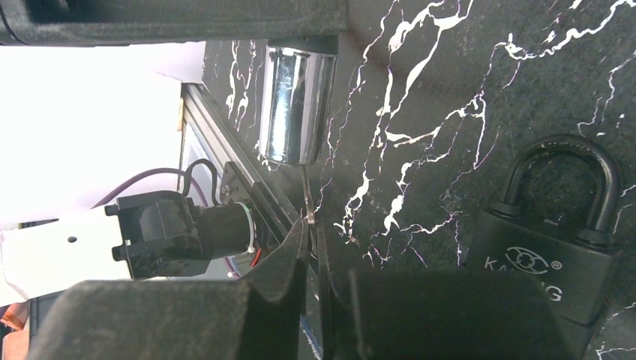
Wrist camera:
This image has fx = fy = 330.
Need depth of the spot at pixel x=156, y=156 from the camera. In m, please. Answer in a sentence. The spot at pixel x=156, y=156 appears at a camera distance of 0.633 m.
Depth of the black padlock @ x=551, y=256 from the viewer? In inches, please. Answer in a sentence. The black padlock @ x=551, y=256 appears at a camera distance of 5.2 in.
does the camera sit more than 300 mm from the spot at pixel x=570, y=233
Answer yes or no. no
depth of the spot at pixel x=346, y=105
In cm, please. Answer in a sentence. Relative to the camera, the spot at pixel x=346, y=105 sits at a depth of 25.7 cm.
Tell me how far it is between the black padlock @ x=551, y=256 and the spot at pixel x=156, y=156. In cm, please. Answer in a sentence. As the crow flies, the black padlock @ x=551, y=256 to the spot at pixel x=156, y=156 is 65.4 cm.
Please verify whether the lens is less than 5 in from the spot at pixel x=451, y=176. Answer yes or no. no
